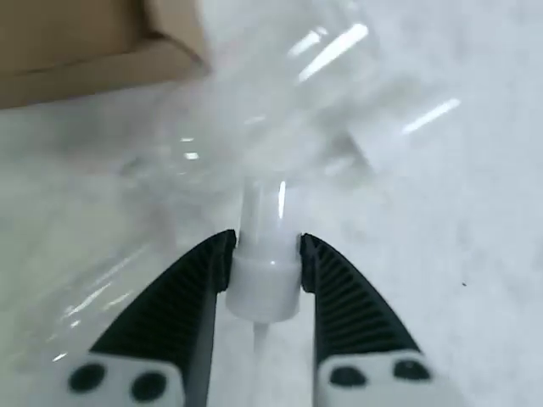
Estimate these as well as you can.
### between the spot at pixel (209, 187) and the spot at pixel (383, 328) which is further from camera
the spot at pixel (209, 187)

### I want to know how far the spot at pixel (363, 236) is from the camera.
around 17.5 centimetres

### Quick one: depth of the spot at pixel (444, 140)?
around 16.8 centimetres

### How far is the spot at pixel (344, 208) from where the picture was taken?
around 17.4 centimetres

### Is the spot at pixel (19, 325) nearer than 9 centimetres to the camera or not? Yes or no?
no

### camera to the spot at pixel (522, 348) distance pls
around 17.8 centimetres

